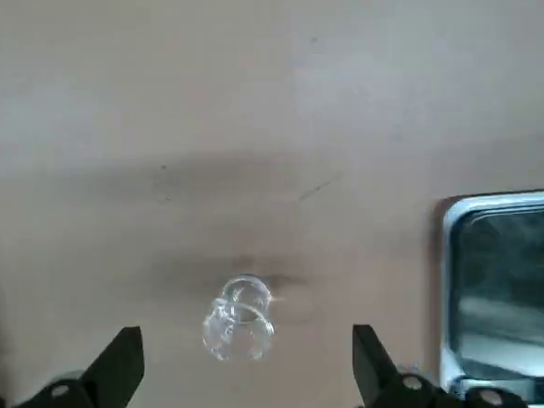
1. i need the depth for the spot at pixel <228, 171>
Options: 48.4 cm | 29.2 cm | 17.6 cm
29.2 cm
2. Can you see whether the spot at pixel <458, 236> or the cup seen at <240, 320> is farther from the camera?
Options: the cup seen at <240, 320> | the spot at pixel <458, 236>
the cup seen at <240, 320>
3. the spot at pixel <70, 395> or the scale seen at <510, 294> nearer to camera
Options: the scale seen at <510, 294> | the spot at pixel <70, 395>
the spot at pixel <70, 395>
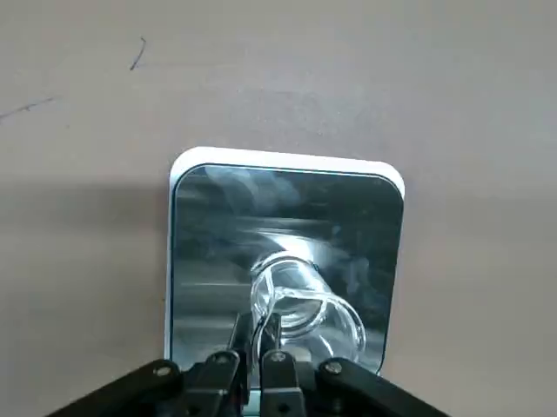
4. i need the depth for the scale seen at <208, 261>
Options: 10.3 cm | 19.7 cm
19.7 cm
5. Can you see whether the spot at pixel <180, 387> or the spot at pixel <158, 239> is farther from the camera?
Options: the spot at pixel <158, 239> | the spot at pixel <180, 387>
the spot at pixel <158, 239>
6. the spot at pixel <484, 195> or the small measuring cup seen at <329, 314> nearer to camera
Options: the spot at pixel <484, 195> | the small measuring cup seen at <329, 314>
the small measuring cup seen at <329, 314>
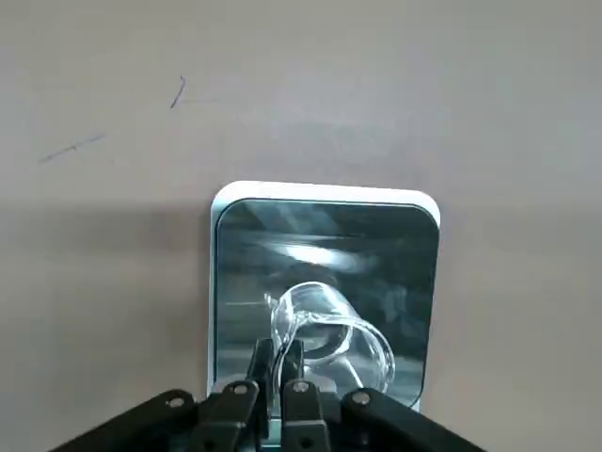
7. i need the depth for the scale seen at <246, 273>
Options: 13.4 cm | 21.8 cm
21.8 cm
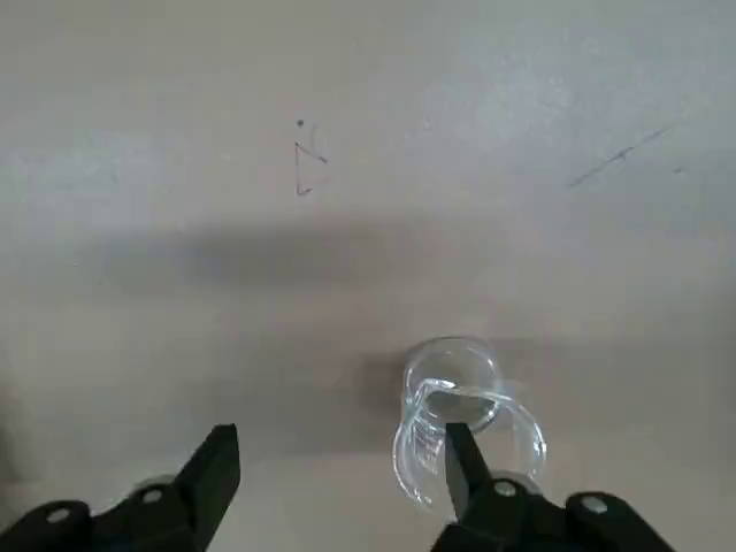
8. i need the depth for the spot at pixel <654, 404>
Options: 19.8 cm | 39.4 cm | 14.0 cm | 27.9 cm
19.8 cm
